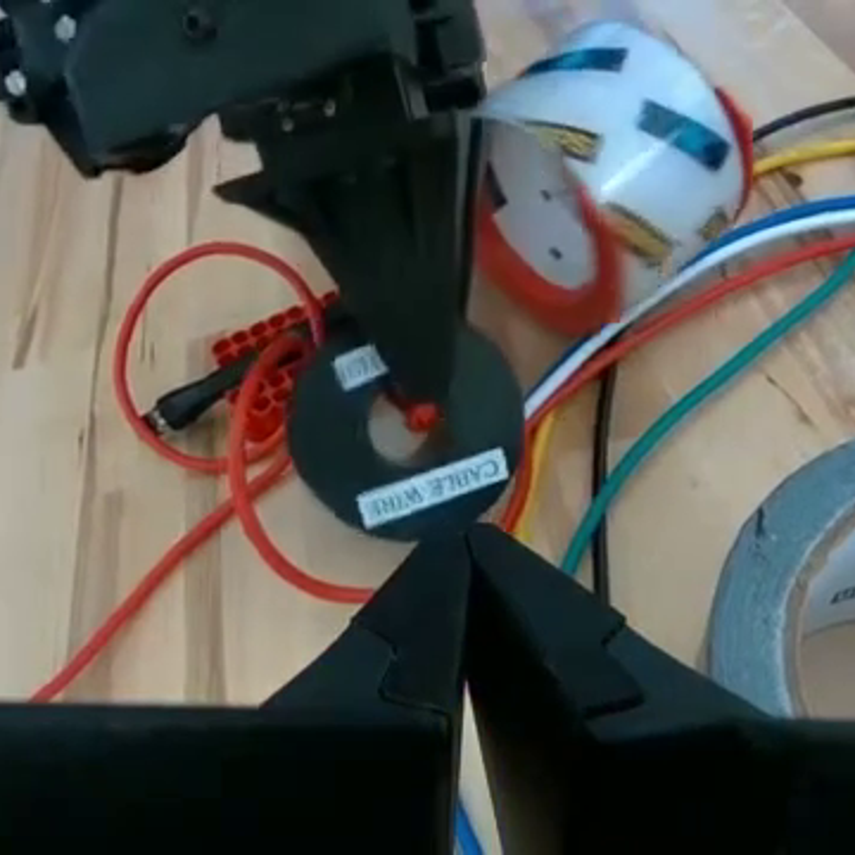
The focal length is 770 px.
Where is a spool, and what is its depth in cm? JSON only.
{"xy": [618, 155], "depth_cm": 21.9}
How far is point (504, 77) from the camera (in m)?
0.39
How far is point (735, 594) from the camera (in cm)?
14.5
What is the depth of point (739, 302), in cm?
27.3
